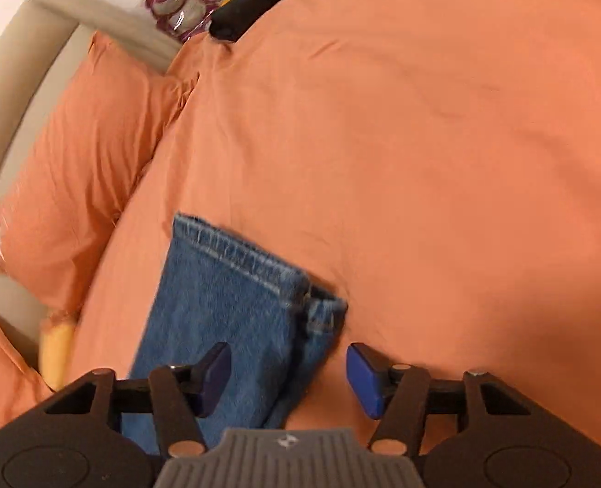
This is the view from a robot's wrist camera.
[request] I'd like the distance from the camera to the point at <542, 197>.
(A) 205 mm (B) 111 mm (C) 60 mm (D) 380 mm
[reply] B
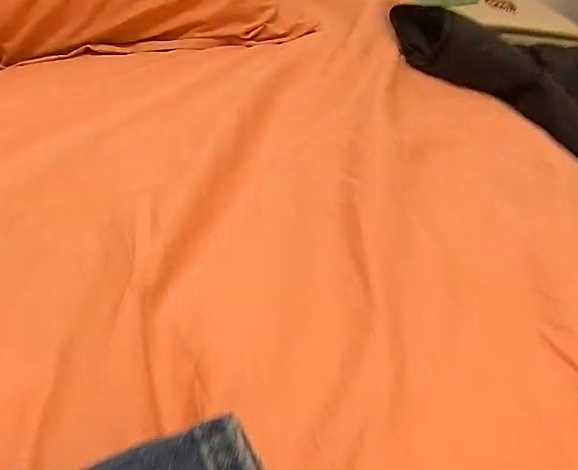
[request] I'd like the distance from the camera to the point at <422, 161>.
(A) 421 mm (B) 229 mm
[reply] A
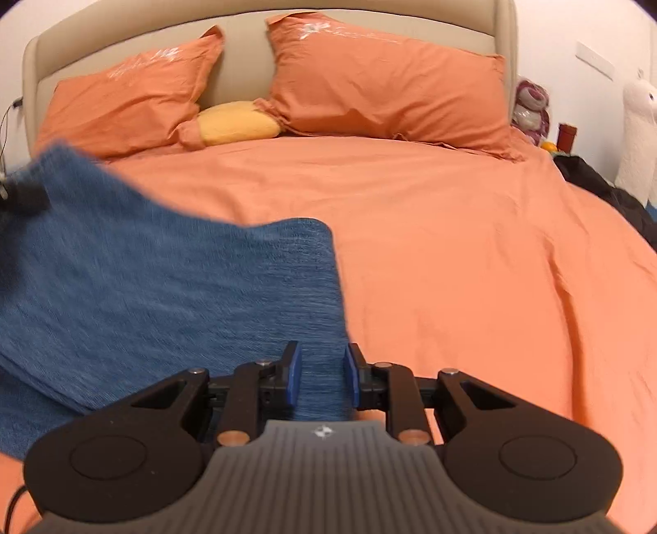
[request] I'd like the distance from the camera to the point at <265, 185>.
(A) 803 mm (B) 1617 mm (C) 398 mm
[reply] C
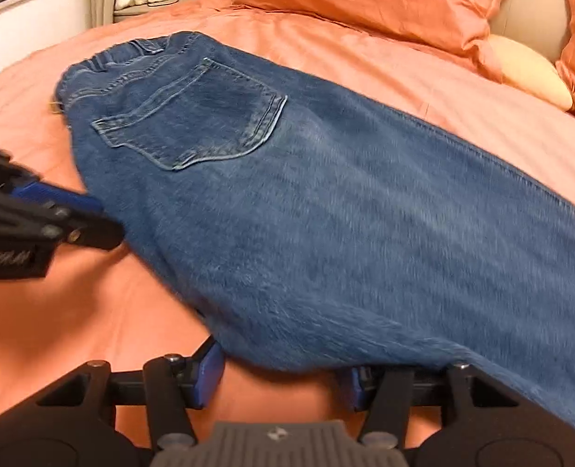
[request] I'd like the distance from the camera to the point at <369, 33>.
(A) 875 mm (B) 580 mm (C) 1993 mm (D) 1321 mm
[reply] B
